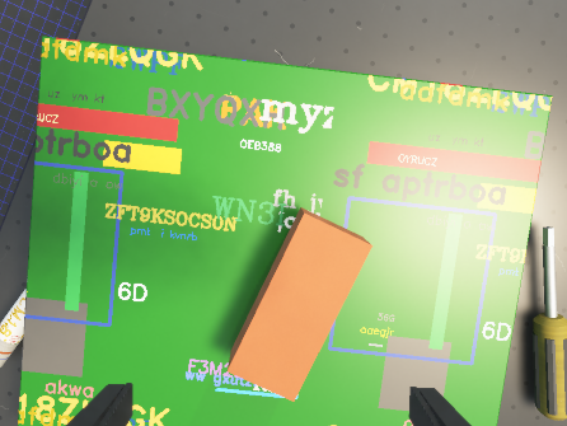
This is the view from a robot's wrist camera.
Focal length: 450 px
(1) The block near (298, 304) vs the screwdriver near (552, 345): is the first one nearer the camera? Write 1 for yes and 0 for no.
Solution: 1
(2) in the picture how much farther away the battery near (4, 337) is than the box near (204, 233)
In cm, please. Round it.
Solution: 3 cm
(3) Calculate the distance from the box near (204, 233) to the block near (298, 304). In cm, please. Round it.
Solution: 6 cm
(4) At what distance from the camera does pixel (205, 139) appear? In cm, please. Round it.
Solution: 21 cm
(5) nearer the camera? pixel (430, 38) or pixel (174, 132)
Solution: pixel (174, 132)
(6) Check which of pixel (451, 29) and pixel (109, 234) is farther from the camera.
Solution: pixel (451, 29)
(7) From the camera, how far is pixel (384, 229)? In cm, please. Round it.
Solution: 22 cm
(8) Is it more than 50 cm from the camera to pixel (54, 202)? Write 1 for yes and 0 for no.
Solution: 0
